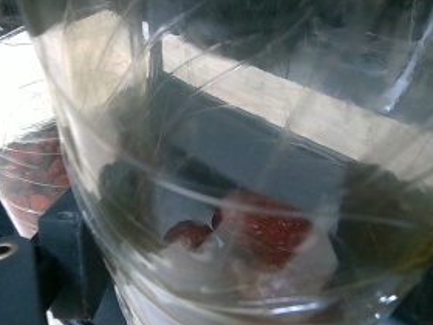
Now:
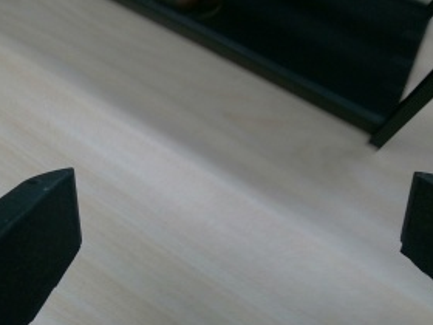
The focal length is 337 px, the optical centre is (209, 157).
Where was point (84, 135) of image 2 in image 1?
out of view
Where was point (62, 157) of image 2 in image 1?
out of view
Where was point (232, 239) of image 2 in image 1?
out of view
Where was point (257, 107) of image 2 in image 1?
out of view
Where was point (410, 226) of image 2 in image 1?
on the gripper
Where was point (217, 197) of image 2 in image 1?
out of view
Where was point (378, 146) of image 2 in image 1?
out of view
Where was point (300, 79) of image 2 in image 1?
out of view
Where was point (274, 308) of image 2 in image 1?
out of view
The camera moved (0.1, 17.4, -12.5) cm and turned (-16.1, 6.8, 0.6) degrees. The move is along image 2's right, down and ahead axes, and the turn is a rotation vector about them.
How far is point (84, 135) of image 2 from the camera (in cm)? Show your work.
In image 1: out of view, so can't triangulate
Depth by eye ≈ 22.1 cm
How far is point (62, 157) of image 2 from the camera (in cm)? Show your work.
In image 1: out of view, so can't triangulate
Depth by eye ≈ 21.1 cm
